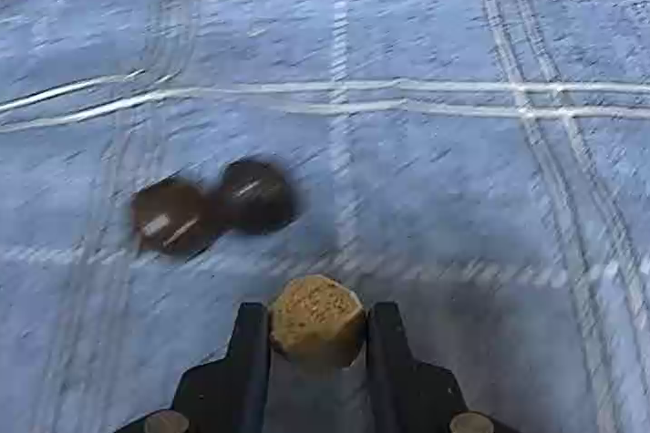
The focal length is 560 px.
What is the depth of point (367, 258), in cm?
16.1
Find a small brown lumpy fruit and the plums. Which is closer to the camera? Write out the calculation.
Small brown lumpy fruit: pixel (318, 334), depth ≈ 11.3 cm
Plums: pixel (213, 209), depth ≈ 16.4 cm
Depths: 11.3 < 16.4
Closer: small brown lumpy fruit
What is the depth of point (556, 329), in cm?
13.8
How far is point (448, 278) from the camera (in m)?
0.153
